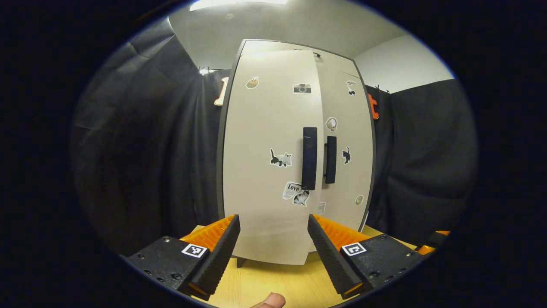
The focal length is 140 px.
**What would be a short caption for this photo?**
Gripper facing a sticker-covered cabinet

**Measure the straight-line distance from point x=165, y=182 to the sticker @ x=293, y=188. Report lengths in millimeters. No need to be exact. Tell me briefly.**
About 716 millimetres apart.

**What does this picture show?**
A fisheye view of a pale two-door cabinet with black handles and scattered stickers, standing in front of black curtains with an orange-and-black gripper in the foreground.

